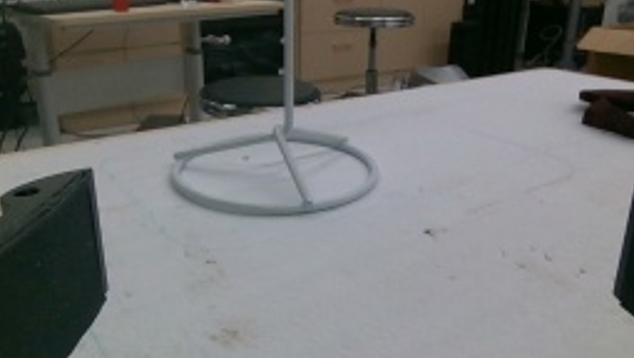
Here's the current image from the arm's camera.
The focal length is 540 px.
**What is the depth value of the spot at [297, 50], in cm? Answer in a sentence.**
The range from the camera to the spot at [297, 50] is 303.9 cm.

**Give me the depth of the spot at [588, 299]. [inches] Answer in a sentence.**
The camera is separated from the spot at [588, 299] by 9.3 in.

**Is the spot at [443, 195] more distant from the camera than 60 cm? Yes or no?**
no

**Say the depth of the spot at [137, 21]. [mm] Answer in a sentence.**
Measured from the camera, the spot at [137, 21] is 1381 mm away.

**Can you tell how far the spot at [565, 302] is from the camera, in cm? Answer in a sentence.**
The camera is separated from the spot at [565, 302] by 23.3 cm.

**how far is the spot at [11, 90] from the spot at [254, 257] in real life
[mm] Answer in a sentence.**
The distance from the spot at [254, 257] to the spot at [11, 90] is 2550 mm.

